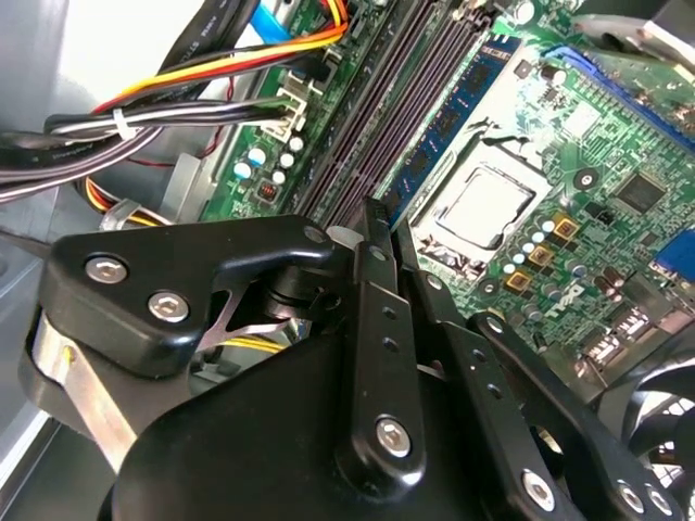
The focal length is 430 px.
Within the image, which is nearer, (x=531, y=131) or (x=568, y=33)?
(x=568, y=33)

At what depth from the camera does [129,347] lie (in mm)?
68

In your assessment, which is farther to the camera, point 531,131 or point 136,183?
point 136,183

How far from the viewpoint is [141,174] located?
0.707 feet

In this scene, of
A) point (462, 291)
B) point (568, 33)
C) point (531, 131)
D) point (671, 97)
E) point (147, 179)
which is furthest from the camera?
point (462, 291)

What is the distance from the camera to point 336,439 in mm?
68

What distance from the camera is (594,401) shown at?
0.22 m

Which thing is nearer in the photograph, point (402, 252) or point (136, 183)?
point (402, 252)

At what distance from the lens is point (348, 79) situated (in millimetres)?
183

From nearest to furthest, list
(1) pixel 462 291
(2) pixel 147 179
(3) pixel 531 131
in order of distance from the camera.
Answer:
1. (3) pixel 531 131
2. (2) pixel 147 179
3. (1) pixel 462 291

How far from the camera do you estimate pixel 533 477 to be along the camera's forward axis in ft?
0.23

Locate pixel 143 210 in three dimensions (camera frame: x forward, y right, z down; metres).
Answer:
(0.199, -0.094, -0.022)

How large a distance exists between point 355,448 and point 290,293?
0.181 ft

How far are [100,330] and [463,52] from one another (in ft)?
0.54

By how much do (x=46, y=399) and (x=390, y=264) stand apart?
89 millimetres

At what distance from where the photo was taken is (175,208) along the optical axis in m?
0.22

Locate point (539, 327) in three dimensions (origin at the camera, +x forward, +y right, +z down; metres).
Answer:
(0.259, 0.117, 0.042)

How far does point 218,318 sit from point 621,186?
206 mm

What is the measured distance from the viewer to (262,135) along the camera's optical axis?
19.3 centimetres

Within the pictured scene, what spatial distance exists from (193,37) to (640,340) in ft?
0.91

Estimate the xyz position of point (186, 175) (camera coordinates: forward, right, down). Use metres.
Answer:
(0.209, -0.078, -0.040)

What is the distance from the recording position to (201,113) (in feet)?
0.46

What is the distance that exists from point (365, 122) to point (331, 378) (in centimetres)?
13.2
